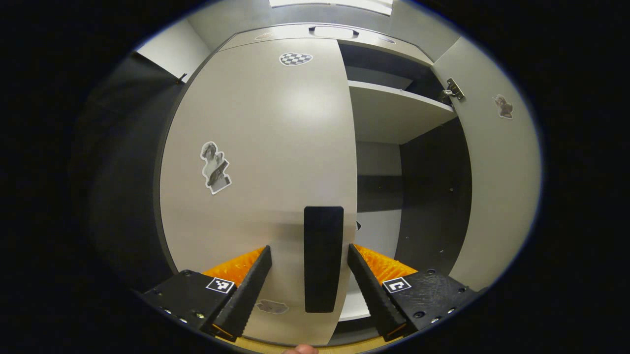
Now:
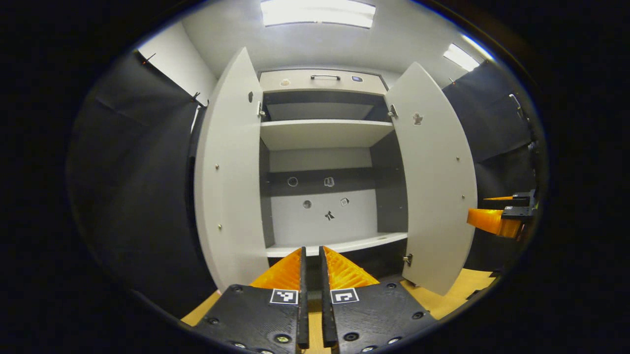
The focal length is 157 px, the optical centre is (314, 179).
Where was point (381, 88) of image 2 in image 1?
[424, 58]
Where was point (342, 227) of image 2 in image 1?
hidden
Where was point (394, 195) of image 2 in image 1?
[433, 220]
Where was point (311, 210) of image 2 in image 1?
hidden
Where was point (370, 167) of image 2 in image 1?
[398, 176]
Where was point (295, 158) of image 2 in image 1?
hidden
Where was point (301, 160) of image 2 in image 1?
hidden
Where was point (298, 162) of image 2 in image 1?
hidden
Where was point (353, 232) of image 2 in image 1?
hidden
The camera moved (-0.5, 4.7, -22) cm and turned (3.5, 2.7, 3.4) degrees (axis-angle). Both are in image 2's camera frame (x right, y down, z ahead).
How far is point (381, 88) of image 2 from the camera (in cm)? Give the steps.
Same point in image 1: (424, 58)
Lens distortion: too large to triangulate
Estimated depth ~ 44.2 cm
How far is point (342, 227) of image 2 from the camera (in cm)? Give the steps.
Same point in image 1: hidden, so can't triangulate
Estimated depth ~ 65.3 cm
